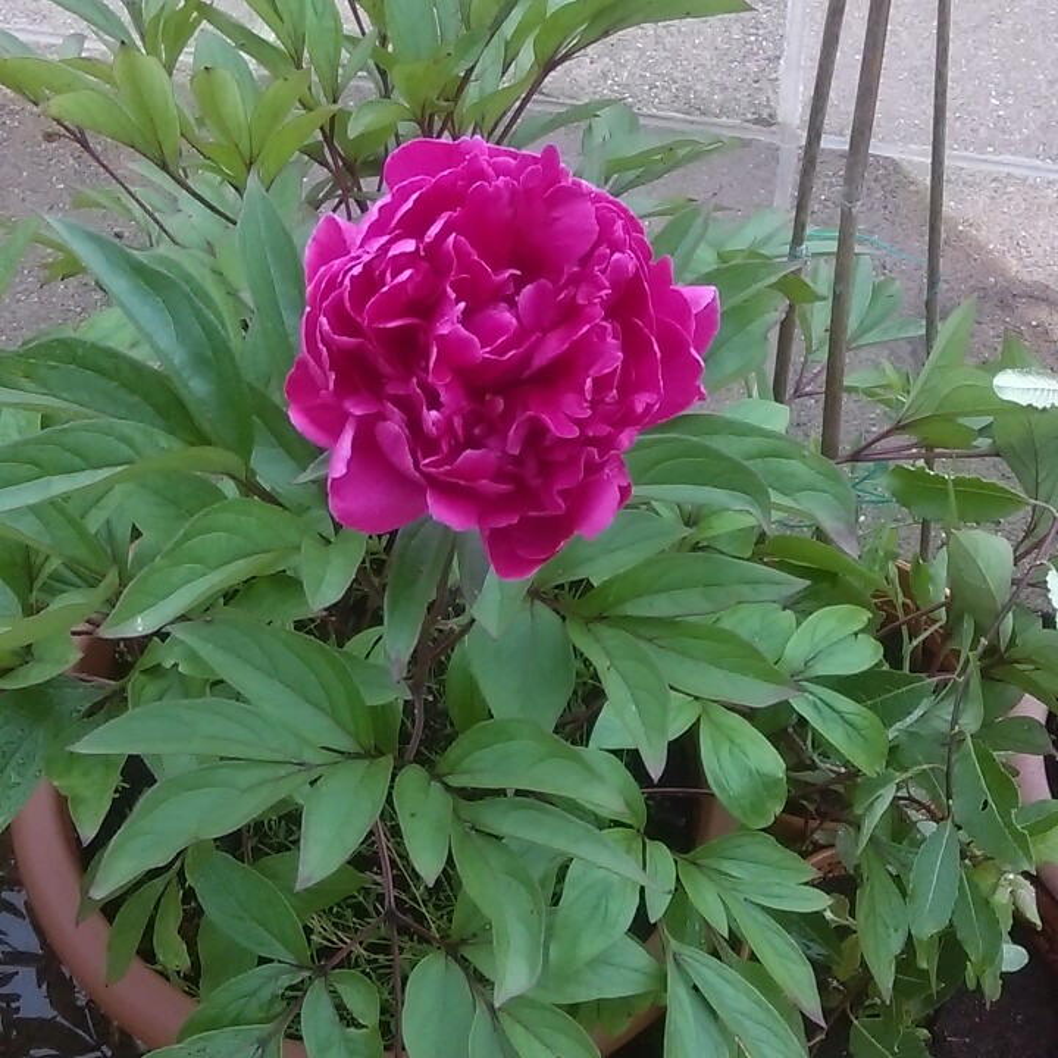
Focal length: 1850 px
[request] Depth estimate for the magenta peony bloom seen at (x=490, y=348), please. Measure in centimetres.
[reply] About 59.9 centimetres from the camera.
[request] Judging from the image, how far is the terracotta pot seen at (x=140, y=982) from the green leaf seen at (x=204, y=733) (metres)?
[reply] They're about 0.249 metres apart.
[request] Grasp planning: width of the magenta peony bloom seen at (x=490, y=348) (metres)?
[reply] Looks like 0.135 metres.
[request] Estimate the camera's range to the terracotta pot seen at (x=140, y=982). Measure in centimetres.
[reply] That's 86.2 centimetres.
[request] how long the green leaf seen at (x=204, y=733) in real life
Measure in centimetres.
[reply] I'd guess 9.2 centimetres.
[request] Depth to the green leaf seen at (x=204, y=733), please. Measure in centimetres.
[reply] About 66.5 centimetres.
